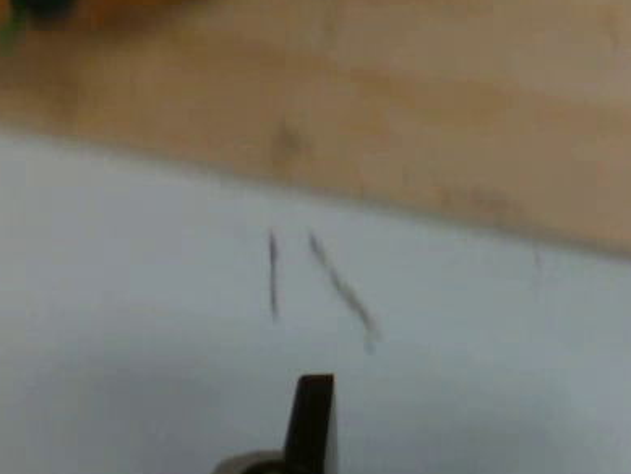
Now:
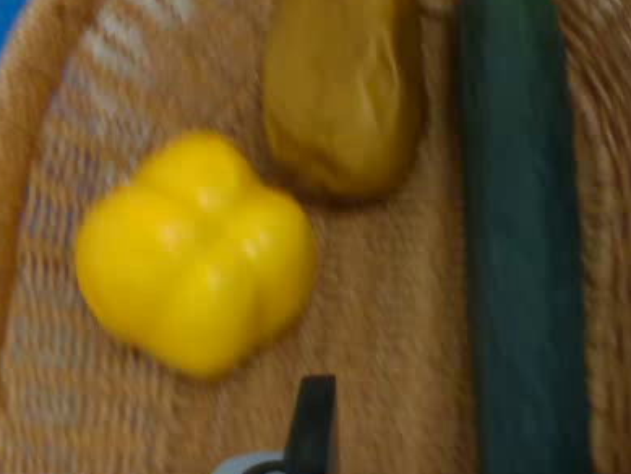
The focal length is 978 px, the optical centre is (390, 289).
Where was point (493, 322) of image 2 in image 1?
out of view
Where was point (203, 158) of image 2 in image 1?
out of view
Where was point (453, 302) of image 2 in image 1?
out of view
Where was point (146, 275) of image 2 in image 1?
out of view
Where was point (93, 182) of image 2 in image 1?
out of view
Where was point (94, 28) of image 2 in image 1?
out of view
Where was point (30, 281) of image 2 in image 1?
out of view
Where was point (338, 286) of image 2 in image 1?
out of view
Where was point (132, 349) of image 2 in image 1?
out of view
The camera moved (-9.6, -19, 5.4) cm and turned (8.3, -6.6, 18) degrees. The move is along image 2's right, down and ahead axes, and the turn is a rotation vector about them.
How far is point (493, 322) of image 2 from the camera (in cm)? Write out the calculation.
Same point in image 1: out of view, so can't triangulate
Depth: about 30.4 cm
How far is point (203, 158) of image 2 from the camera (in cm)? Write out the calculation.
Same point in image 1: out of view, so can't triangulate
Depth: about 33.4 cm
